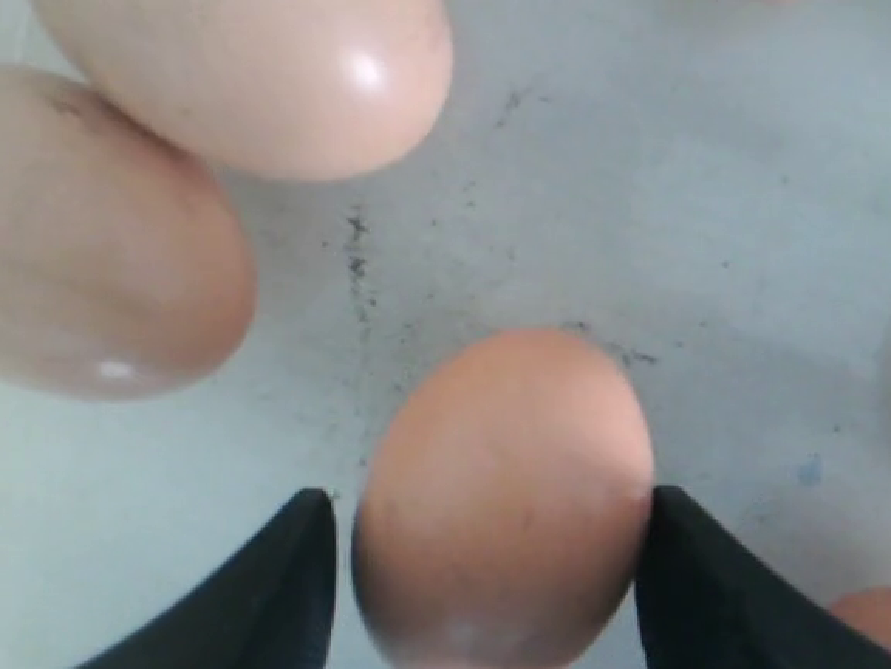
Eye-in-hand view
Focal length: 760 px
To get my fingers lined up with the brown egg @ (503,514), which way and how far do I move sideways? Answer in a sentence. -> With respect to the gripper tips, the lateral displacement of the brown egg @ (503,514) is 0.2 cm to the right.
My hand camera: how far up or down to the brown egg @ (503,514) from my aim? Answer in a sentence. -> To line the gripper up with the brown egg @ (503,514) in its own frame, it must move 1.5 cm up.
